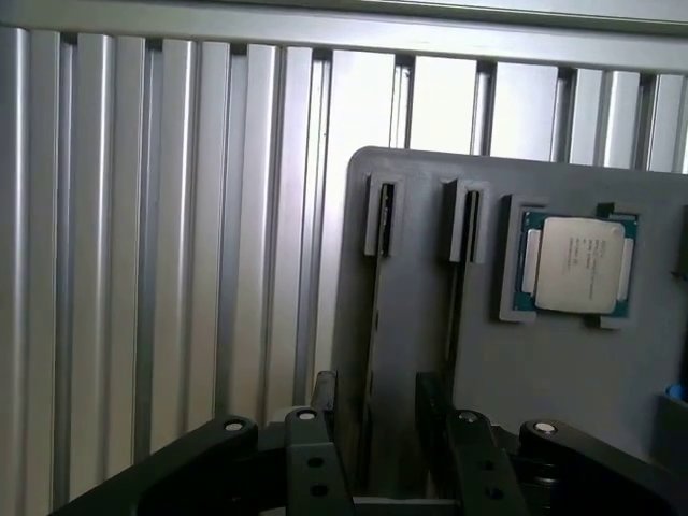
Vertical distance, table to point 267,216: 0.0 cm
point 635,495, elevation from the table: 13.1 cm
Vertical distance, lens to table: 20.7 cm
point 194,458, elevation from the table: 12.3 cm
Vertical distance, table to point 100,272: 0.0 cm
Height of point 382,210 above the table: 2.8 cm
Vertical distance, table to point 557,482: 11.6 cm
